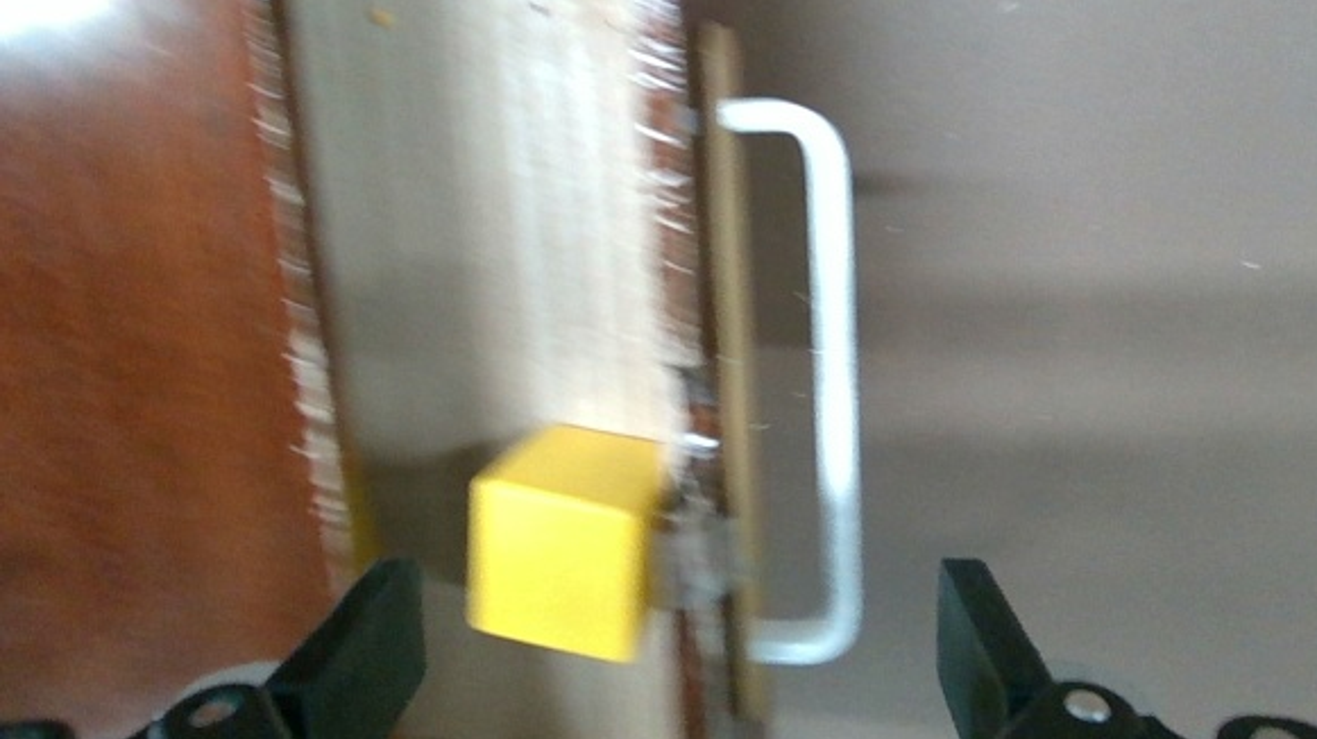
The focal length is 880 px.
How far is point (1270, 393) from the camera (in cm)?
36.1
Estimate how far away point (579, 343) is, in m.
0.275
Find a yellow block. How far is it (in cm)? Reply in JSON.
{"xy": [567, 538], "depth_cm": 24.4}
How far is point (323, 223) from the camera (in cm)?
21.4
